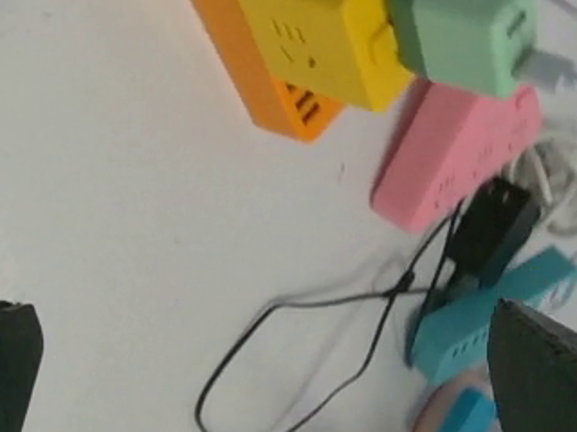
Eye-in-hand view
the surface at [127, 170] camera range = 32.6 centimeters
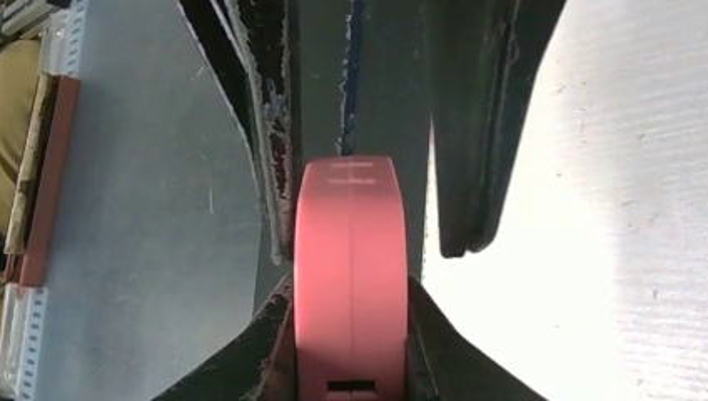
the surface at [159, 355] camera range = 49.6 centimeters
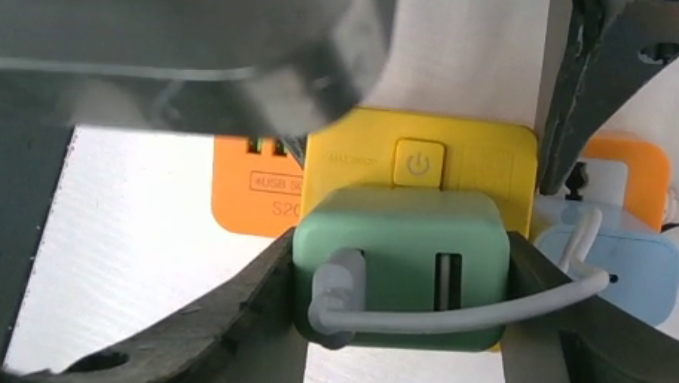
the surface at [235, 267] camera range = 27.5 centimeters
